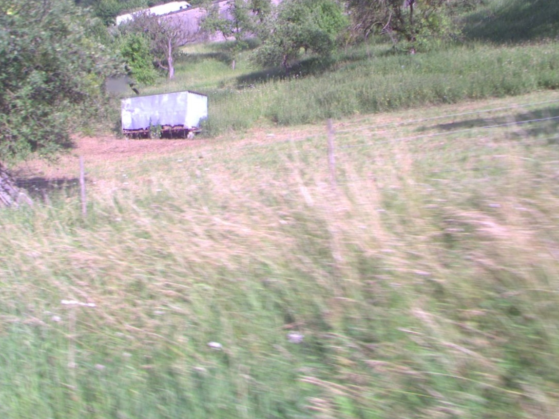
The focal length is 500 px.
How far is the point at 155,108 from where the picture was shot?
28296 mm

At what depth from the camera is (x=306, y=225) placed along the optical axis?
16.6 feet

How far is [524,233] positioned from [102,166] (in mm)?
19765

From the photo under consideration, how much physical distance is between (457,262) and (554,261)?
0.60 m

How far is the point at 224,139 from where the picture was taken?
1011 inches

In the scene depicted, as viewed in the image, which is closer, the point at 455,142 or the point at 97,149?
the point at 455,142

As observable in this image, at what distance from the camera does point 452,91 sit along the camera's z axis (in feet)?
78.2

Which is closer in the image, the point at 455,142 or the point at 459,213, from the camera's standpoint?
the point at 459,213

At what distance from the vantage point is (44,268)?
16.2 ft

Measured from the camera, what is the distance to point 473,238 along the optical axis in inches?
160

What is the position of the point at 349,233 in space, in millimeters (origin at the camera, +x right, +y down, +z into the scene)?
(569, 187, 4242)

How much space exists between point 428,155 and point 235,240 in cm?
842

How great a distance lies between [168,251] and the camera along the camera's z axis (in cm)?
486

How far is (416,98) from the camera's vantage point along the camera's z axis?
80.1 ft

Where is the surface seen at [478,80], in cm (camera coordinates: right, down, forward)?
(915, -575, 2390)

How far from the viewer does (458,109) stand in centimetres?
2104

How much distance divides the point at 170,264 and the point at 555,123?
11.4 metres

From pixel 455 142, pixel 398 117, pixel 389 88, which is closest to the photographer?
pixel 455 142

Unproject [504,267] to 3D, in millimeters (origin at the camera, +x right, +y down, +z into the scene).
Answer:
(1499, 370, 3526)

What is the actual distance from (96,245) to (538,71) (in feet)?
75.7

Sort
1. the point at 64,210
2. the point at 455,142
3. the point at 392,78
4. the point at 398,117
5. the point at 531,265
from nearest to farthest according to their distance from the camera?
the point at 531,265 < the point at 64,210 < the point at 455,142 < the point at 398,117 < the point at 392,78

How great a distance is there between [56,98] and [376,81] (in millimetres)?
19283

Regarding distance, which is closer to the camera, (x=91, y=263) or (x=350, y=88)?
(x=91, y=263)
